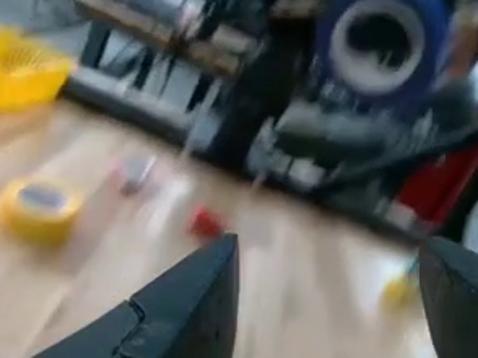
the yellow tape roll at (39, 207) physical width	5.7 centimeters
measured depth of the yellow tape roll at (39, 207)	41.1 centimeters
